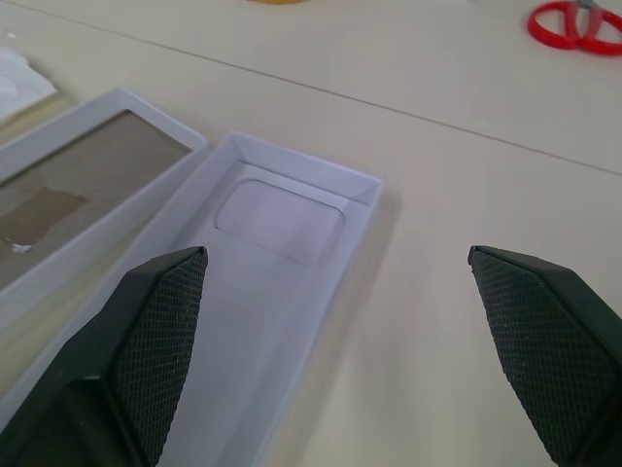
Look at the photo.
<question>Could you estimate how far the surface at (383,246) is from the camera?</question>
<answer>Approximately 213 mm.</answer>
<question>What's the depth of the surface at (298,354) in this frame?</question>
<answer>Depth: 175 mm.</answer>
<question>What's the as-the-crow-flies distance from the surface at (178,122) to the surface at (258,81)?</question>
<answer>They're about 82 mm apart.</answer>
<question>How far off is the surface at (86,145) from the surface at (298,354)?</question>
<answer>approx 210 mm</answer>
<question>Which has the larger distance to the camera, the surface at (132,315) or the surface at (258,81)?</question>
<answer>The surface at (258,81) is further.</answer>
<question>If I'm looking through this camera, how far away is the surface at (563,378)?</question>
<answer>66 mm from the camera.</answer>
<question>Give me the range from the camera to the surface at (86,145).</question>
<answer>About 264 mm from the camera.</answer>
